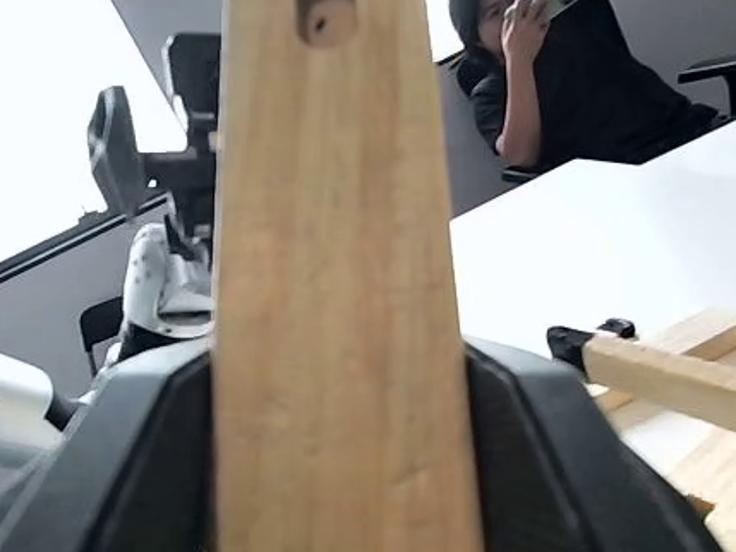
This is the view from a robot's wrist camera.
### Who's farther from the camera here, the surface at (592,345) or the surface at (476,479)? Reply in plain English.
It's the surface at (592,345).

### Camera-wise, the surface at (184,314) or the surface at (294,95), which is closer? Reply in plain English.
The surface at (294,95), it seems.

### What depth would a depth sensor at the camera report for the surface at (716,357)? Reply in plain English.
Estimated at 15.7 in.

